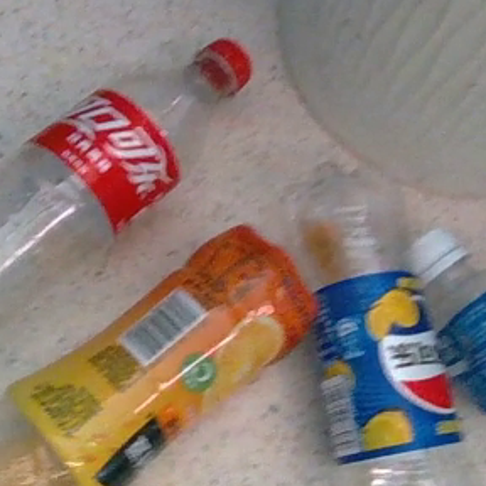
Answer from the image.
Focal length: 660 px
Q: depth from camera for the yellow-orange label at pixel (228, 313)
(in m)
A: 0.272 m
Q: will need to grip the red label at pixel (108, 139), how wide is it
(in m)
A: 0.056 m
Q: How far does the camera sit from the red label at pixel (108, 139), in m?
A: 0.294 m
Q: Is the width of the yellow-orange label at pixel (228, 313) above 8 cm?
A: no
